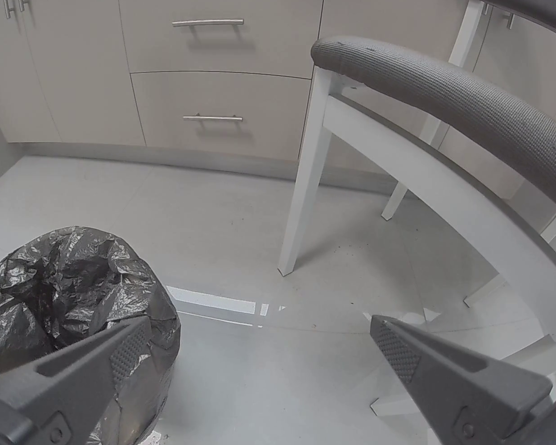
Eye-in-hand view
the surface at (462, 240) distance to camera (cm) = 65.7
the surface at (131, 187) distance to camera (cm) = 64.6
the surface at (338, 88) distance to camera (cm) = 23.2
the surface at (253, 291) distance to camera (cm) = 48.6
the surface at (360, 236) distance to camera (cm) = 62.1
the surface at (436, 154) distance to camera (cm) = 16.8
